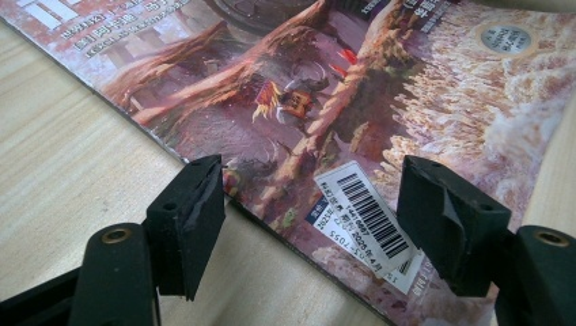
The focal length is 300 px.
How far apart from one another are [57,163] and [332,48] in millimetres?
132

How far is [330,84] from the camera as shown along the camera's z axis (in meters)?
0.140

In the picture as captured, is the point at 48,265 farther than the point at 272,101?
No

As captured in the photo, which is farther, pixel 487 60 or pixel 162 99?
pixel 487 60

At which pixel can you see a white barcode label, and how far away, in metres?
(367, 209), 0.110 metres

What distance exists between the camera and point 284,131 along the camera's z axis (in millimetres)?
124

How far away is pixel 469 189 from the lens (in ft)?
0.243

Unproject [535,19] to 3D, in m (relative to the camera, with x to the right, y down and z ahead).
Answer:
(0.158, -0.092, 0.187)

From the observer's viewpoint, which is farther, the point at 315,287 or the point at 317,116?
the point at 317,116

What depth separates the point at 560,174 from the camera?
129 millimetres

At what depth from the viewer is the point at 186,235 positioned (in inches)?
2.54

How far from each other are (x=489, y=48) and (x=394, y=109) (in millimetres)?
86

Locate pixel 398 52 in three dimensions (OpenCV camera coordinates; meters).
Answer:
(0.060, -0.060, 0.158)

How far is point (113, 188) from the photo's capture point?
4.23 inches

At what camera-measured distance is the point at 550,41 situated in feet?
0.581

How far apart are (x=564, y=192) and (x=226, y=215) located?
0.142 m

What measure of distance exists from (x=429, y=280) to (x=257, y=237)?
0.201ft

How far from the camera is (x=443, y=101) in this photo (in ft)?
0.469
